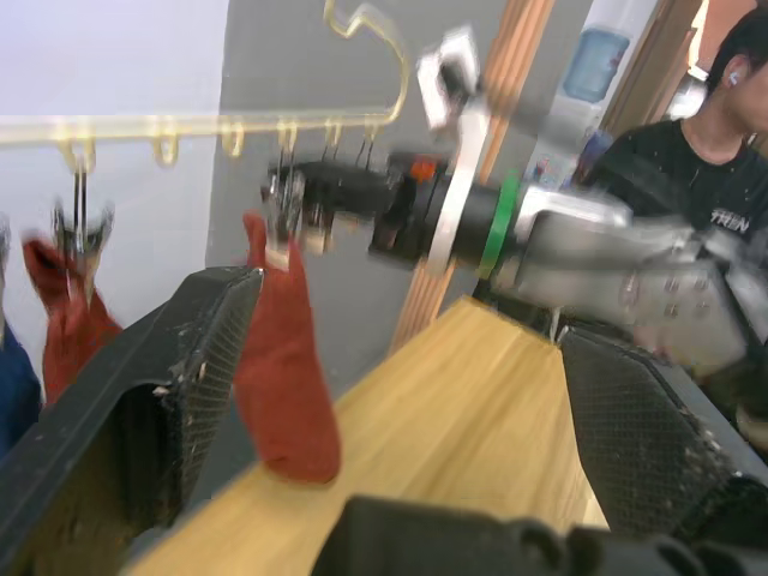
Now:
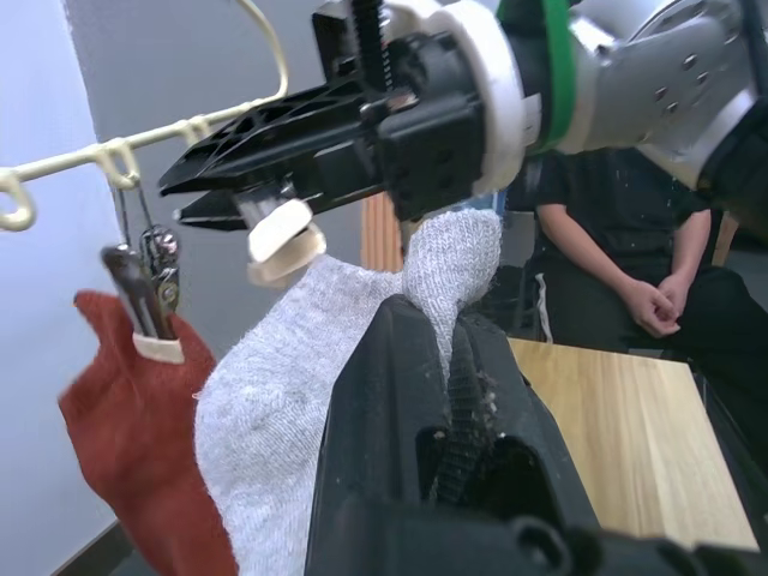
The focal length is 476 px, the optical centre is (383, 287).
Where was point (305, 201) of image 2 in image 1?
moved
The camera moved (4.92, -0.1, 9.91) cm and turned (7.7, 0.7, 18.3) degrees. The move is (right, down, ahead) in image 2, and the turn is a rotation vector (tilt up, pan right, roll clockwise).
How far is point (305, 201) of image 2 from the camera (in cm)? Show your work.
In image 1: it moved, so can't triangulate
Depth by eye ≈ 15.9 cm
